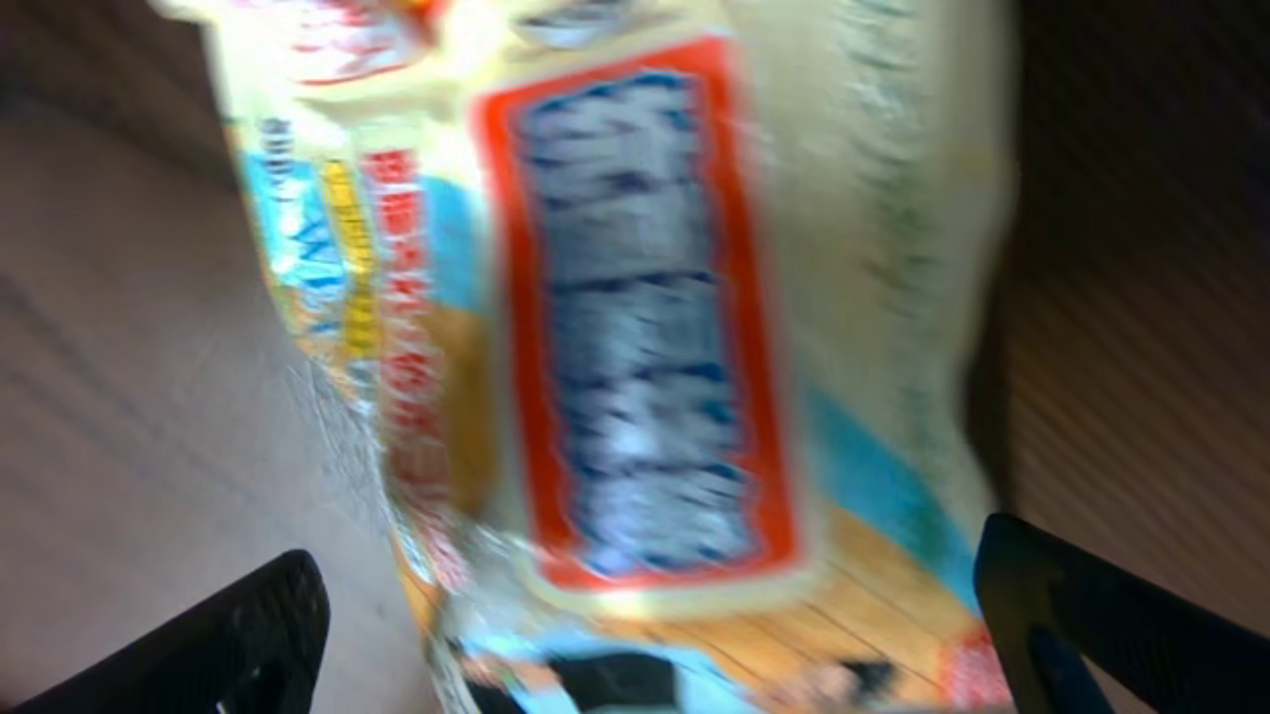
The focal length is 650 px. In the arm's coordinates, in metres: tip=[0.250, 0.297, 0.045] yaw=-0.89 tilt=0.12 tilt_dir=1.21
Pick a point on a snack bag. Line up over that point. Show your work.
Snack bag: pixel (628, 211)
Where the gripper would land: (631, 558)
Error right in the picture ≈ -0.001 m
Error up in the picture ≈ 0.052 m
Picture right, in the arm's axes = (cos(yaw), sin(yaw)) = (cos(-0.89), sin(-0.89)) = (0.629, -0.777)
Picture up, in the arm's axes = (-sin(yaw), cos(yaw)) = (0.777, 0.629)
Move = error right × picture right + error up × picture up = -0.001 × (0.629, -0.777) + 0.052 × (0.777, 0.629) = (0.040, 0.033) m
New position = tip + move = (0.250, 0.297) + (0.040, 0.033) = (0.290, 0.330) m
Length of the move = √(0.040² + 0.033²) = 0.052 m
Lined up before moving (within 0.02 m)? 0.052 ≥ 0.02, so no
